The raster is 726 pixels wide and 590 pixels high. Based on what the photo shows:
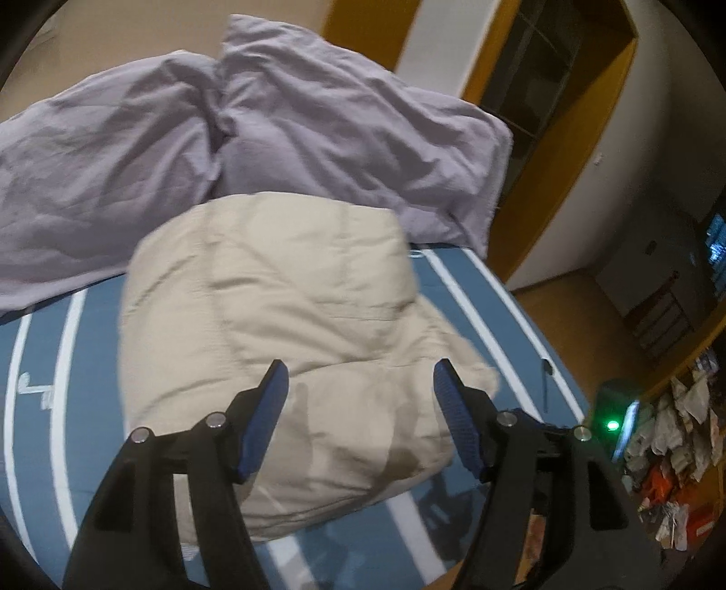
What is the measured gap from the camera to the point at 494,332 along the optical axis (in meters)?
0.452

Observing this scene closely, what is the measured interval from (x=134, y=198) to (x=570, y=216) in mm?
1939

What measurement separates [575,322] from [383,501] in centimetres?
279.6

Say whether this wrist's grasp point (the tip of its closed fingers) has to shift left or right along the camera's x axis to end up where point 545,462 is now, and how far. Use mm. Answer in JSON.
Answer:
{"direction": "right", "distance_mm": 55}

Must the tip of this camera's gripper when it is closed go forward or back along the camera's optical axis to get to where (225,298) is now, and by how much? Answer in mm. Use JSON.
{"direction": "forward", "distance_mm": 24}

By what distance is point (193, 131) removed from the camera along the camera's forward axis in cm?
29.8

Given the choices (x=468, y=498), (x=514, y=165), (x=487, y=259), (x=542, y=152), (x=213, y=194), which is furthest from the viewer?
(x=487, y=259)

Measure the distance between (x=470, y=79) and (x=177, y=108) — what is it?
608mm

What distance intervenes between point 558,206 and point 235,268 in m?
1.537

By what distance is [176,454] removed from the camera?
5.8cm

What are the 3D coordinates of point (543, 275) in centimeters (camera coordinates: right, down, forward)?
(153.1, -17.7, 197.8)

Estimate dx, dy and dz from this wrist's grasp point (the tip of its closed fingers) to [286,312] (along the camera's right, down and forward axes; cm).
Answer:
(-4.3, -2.6, 2.6)

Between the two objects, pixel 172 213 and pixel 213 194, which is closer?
pixel 172 213

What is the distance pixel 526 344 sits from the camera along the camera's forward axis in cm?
45.7

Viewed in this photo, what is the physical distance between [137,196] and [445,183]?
507mm

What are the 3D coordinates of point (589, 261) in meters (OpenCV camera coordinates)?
(3.225, -0.497, 2.932)

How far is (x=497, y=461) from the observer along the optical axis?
60mm

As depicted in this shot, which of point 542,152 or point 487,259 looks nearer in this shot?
point 542,152

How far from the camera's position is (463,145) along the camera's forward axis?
0.459 metres

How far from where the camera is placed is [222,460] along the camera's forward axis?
59mm

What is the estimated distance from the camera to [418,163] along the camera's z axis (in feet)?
1.423

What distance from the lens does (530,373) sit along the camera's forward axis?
1.337ft

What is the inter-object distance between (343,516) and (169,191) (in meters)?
0.455

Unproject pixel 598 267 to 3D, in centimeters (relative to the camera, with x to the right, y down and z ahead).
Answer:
(358.0, -44.2, 305.7)

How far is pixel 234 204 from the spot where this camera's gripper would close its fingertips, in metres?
0.175

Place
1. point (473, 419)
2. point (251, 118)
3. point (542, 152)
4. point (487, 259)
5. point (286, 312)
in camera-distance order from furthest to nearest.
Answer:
point (487, 259)
point (542, 152)
point (251, 118)
point (286, 312)
point (473, 419)

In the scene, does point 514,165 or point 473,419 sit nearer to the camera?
point 473,419
